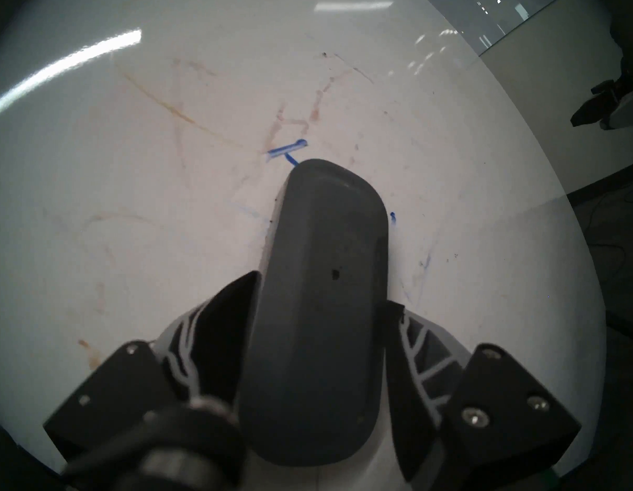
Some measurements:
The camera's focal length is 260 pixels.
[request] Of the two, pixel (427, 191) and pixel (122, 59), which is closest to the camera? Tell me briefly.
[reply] Depth-wise, of pixel (427, 191) and pixel (122, 59), the nearer is pixel (122, 59).
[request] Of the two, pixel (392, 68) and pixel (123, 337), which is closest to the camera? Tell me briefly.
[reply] Depth-wise, of pixel (392, 68) and pixel (123, 337), the nearer is pixel (123, 337).
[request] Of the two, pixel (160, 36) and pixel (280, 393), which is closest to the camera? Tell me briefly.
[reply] Depth-wise, of pixel (160, 36) and pixel (280, 393), the nearer is pixel (280, 393).
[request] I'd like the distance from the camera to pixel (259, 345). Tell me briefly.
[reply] From where the picture was taken, pixel (259, 345) is about 84 millimetres away.
